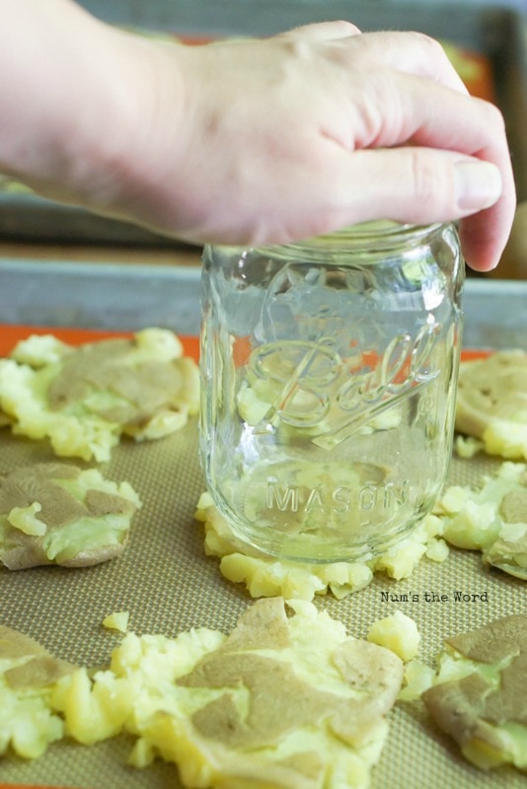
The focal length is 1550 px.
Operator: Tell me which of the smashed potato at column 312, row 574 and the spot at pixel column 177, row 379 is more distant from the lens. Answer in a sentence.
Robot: Of the smashed potato at column 312, row 574 and the spot at pixel column 177, row 379, the one farther from the camera is the spot at pixel column 177, row 379.
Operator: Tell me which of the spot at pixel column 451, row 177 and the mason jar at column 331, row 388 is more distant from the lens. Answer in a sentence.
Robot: Of the spot at pixel column 451, row 177 and the mason jar at column 331, row 388, the one farther from the camera is the mason jar at column 331, row 388.
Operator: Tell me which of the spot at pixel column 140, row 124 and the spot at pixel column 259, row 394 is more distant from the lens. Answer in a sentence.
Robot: Of the spot at pixel column 140, row 124 and the spot at pixel column 259, row 394, the one farther from the camera is the spot at pixel column 259, row 394.
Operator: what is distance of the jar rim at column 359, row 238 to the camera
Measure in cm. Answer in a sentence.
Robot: The depth of the jar rim at column 359, row 238 is 46 centimetres.
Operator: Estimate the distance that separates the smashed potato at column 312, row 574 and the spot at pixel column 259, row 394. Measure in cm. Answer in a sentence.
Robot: Going straight from the smashed potato at column 312, row 574 to the spot at pixel column 259, row 394 covers 6 centimetres.
